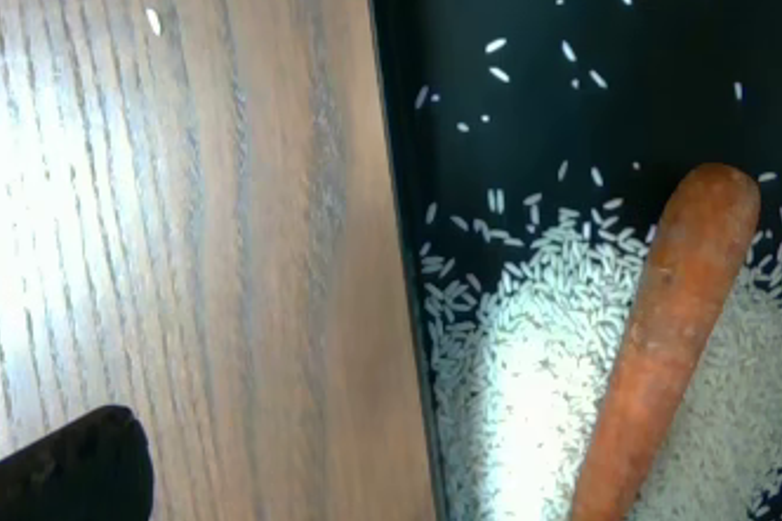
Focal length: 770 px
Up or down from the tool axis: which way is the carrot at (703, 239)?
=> down
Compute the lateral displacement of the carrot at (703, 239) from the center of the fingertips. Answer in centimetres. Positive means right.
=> +5.9
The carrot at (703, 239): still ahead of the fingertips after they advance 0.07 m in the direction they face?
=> yes
